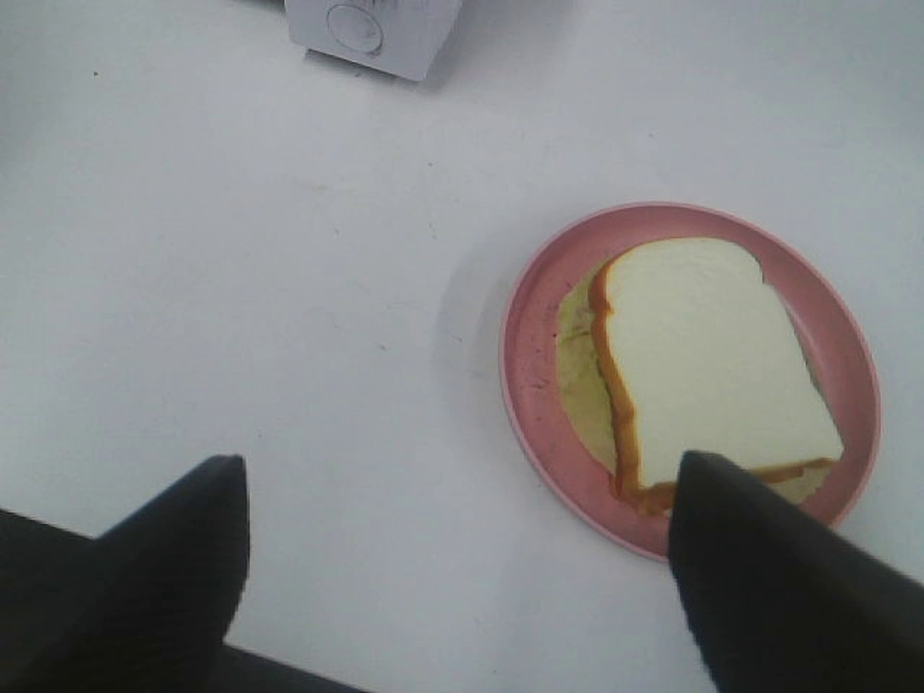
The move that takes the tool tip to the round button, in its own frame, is 2in to the left, 3in up and 15in forward.
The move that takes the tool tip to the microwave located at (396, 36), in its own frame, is 1in to the left, 3in up and 15in forward.
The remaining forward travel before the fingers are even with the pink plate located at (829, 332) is 11in.
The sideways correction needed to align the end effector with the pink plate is 9in to the right.
